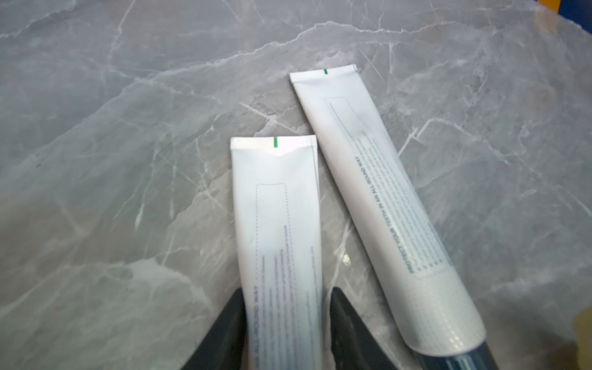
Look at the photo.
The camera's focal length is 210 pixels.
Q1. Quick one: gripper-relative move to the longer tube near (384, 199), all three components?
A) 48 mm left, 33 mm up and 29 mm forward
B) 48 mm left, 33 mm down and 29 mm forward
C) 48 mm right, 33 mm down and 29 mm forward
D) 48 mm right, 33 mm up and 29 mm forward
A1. D

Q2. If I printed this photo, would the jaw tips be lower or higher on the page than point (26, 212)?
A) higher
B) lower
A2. B

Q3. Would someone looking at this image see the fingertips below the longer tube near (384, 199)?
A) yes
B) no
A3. A

